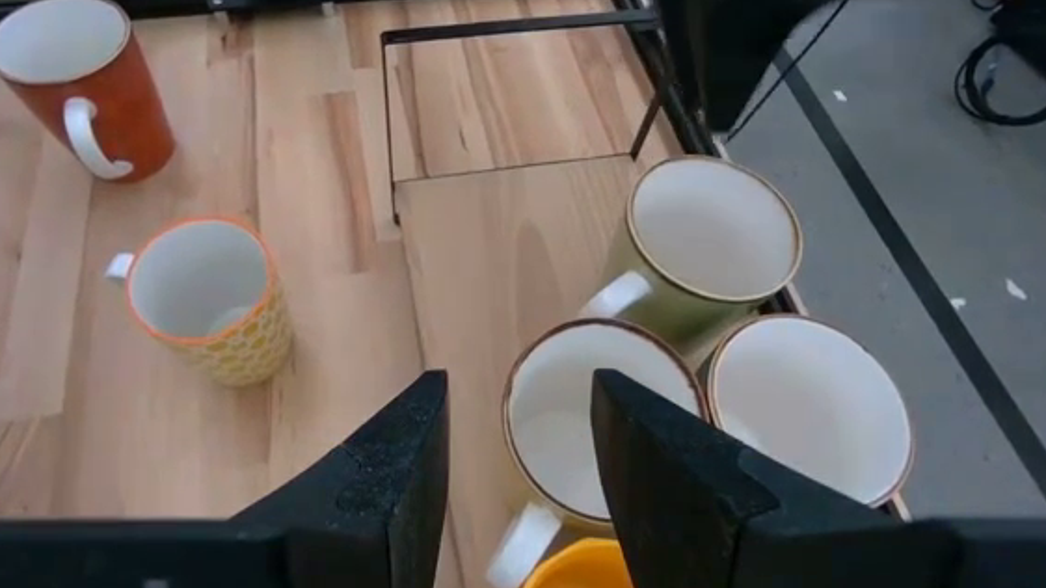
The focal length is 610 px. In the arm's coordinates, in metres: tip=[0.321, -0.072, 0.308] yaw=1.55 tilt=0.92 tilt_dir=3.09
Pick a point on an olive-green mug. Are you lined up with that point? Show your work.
Olive-green mug: pixel (702, 244)
Going straight down, the gripper lands at: (466, 576)
Offset right in the picture ≈ 0.119 m
Offset up in the picture ≈ 0.148 m
Picture right, in the arm's axes = (cos(yaw), sin(yaw)) = (cos(1.55), sin(1.55)) = (0.021, 1.000)
Picture up, in the arm's axes = (-sin(yaw), cos(yaw)) = (-1.000, 0.021)
Move = offset right · picture right + offset up · picture up = 0.119 · (0.021, 1.000) + 0.148 · (-1.000, 0.021) = (-0.146, 0.122) m
Target = tip + move = (0.321, -0.072) + (-0.146, 0.122) = (0.175, 0.050) m
Distance to move = √((-0.146)² + 0.122²) = 0.190 m
Lined up (within 0.02 m)? 0.190 ≥ 0.02, so no
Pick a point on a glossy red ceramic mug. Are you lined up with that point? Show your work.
Glossy red ceramic mug: pixel (80, 77)
Going straight down, the gripper lands at: (466, 576)
Offset right in the picture ≈ -0.268 m
Offset up in the picture ≈ 0.293 m
Picture right, in the arm's axes = (cos(yaw), sin(yaw)) = (cos(1.55), sin(1.55)) = (0.021, 1.000)
Picture up, in the arm's axes = (-sin(yaw), cos(yaw)) = (-1.000, 0.021)
Move = offset right · picture right + offset up · picture up = -0.268 · (0.021, 1.000) + 0.293 · (-1.000, 0.021) = (-0.299, -0.262) m
Target = tip + move = (0.321, -0.072) + (-0.299, -0.262) = (0.022, -0.334) m
Distance to move = √((-0.299)² + (-0.262)²) = 0.398 m
Lined up (within 0.02 m)? 0.398 ≥ 0.02, so no
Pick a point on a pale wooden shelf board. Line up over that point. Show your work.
Pale wooden shelf board: pixel (503, 250)
Going straight down, the gripper lands at: (466, 576)
Offset right in the picture ≈ 0.025 m
Offset up in the picture ≈ 0.220 m
Picture right, in the arm's axes = (cos(yaw), sin(yaw)) = (cos(1.55), sin(1.55)) = (0.021, 1.000)
Picture up, in the arm's axes = (-sin(yaw), cos(yaw)) = (-1.000, 0.021)
Move = offset right · picture right + offset up · picture up = 0.025 · (0.021, 1.000) + 0.220 · (-1.000, 0.021) = (-0.219, 0.030) m
Target = tip + move = (0.321, -0.072) + (-0.219, 0.030) = (0.102, -0.042) m
Distance to move = √((-0.219)² + 0.030²) = 0.221 m
Lined up before moving (within 0.02 m)? 0.221 ≥ 0.02, so no
